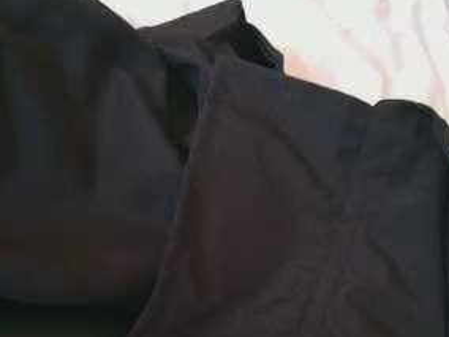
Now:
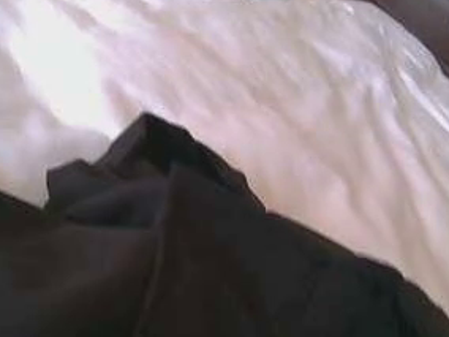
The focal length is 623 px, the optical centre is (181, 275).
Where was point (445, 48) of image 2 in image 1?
out of view
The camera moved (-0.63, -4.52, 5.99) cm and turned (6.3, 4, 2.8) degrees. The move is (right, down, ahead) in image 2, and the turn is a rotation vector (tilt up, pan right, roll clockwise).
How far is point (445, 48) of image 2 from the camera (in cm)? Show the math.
Match in image 1: out of view, so can't triangulate
Estimated depth ≈ 250.2 cm
